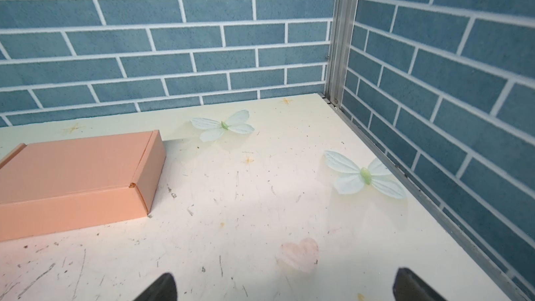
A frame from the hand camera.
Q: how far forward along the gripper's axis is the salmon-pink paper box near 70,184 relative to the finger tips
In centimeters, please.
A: 12.9 cm
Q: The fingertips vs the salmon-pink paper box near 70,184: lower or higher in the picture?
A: lower
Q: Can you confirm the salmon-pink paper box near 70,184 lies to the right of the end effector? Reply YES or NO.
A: NO
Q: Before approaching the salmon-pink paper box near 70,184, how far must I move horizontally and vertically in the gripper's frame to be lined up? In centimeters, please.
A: 21.1 cm to the left; 3.9 cm down
